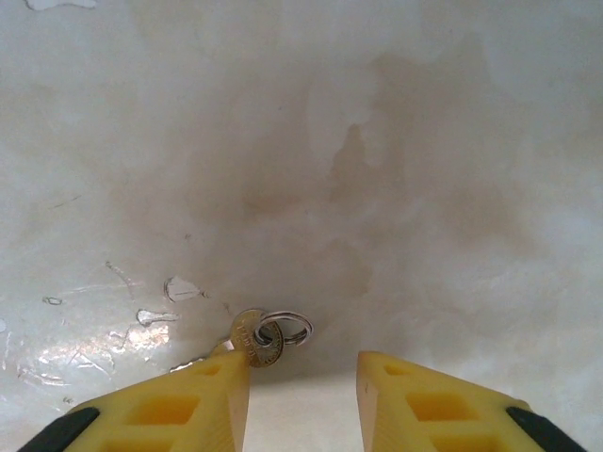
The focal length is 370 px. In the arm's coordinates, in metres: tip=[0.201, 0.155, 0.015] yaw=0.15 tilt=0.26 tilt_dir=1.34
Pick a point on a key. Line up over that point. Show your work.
Key: at (252, 342)
Spot straight below the gripper: (300, 348)
Offset right in the image: about -0.014 m
Offset up in the image: about 0.003 m
Image right, in the arm's axes = (cos(yaw), sin(yaw)) = (cos(0.15), sin(0.15)) = (0.989, 0.149)
Image up, in the arm's axes = (-sin(yaw), cos(yaw)) = (-0.149, 0.989)
Move = offset right * image right + offset up * image up = -0.014 * (0.989, 0.149) + 0.003 * (-0.149, 0.989) = (-0.014, 0.001) m
New position = tip + move = (0.201, 0.155) + (-0.014, 0.001) = (0.187, 0.156) m
Distance to move = sqrt((-0.014)^2 + 0.001^2) = 0.014 m
Lined up to begin with (within 0.02 m)? 0.014 < 0.02, so yes
